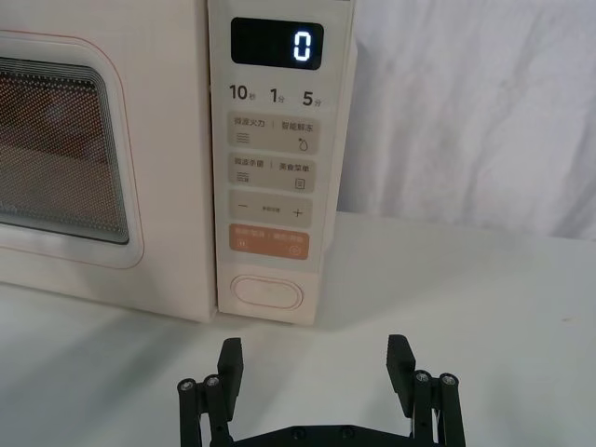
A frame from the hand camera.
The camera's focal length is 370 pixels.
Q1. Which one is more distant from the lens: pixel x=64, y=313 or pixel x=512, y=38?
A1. pixel x=512, y=38

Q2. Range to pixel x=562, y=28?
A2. 45.1 cm

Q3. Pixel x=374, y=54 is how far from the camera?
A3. 49.3 cm

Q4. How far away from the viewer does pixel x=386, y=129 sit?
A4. 53.4 cm

